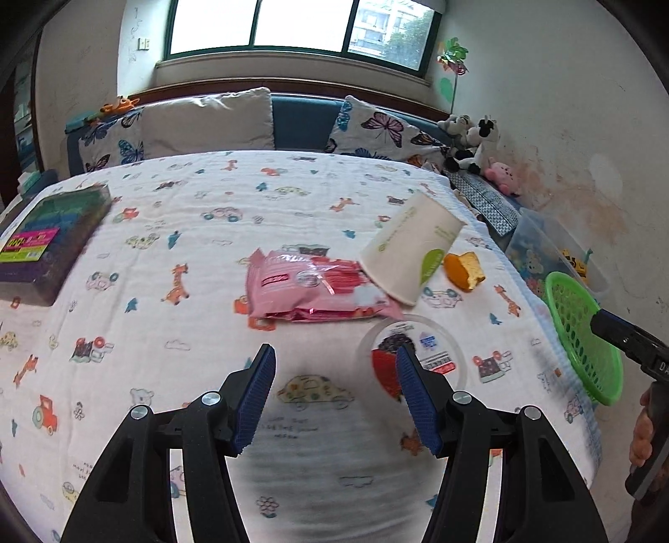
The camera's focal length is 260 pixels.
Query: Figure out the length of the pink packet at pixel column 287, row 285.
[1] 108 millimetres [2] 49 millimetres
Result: 1
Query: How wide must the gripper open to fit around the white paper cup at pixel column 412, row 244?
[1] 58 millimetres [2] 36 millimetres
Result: 1
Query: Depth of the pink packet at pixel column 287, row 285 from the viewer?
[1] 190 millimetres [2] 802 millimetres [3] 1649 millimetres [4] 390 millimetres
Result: 1
